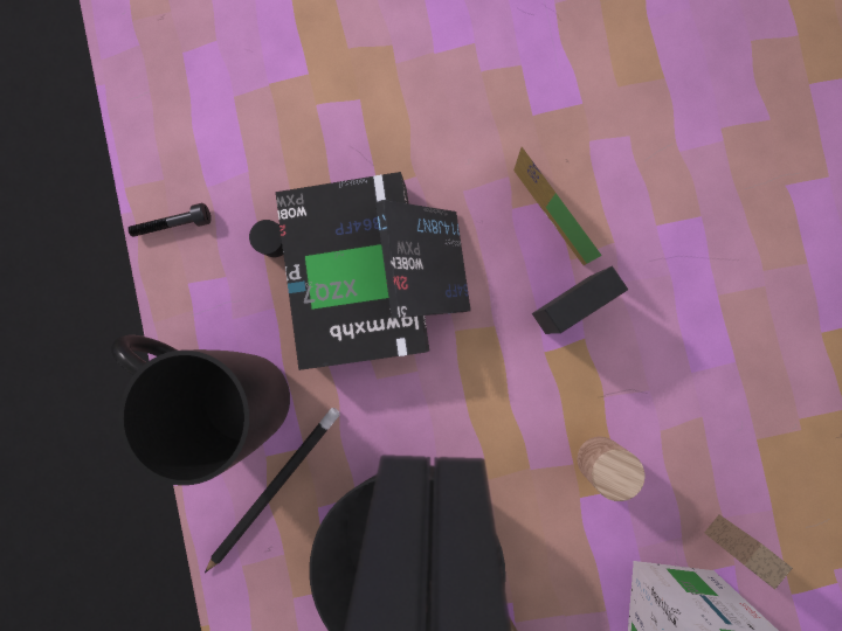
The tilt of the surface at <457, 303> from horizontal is 55 degrees.
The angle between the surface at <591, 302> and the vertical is 90 degrees.
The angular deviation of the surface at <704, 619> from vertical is 0 degrees.
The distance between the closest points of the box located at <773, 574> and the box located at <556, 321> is 6.3 inches.
